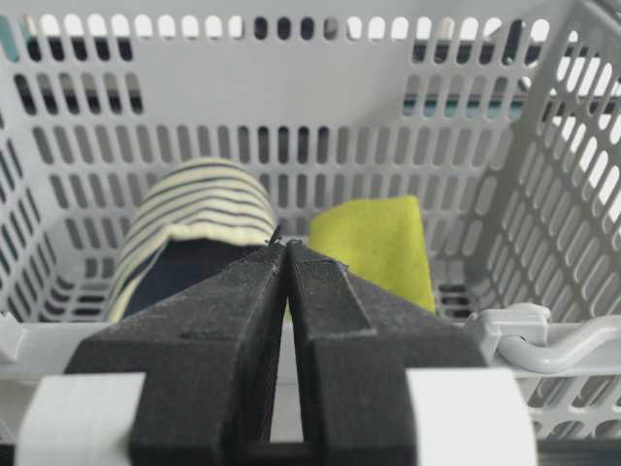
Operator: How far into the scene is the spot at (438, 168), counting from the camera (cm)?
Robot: 48.7 cm
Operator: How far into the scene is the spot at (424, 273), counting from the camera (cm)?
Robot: 39.6 cm
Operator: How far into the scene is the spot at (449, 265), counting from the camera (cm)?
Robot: 54.5 cm
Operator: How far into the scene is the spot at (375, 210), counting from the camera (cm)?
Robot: 43.3 cm
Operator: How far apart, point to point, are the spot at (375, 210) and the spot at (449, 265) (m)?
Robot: 0.145 m
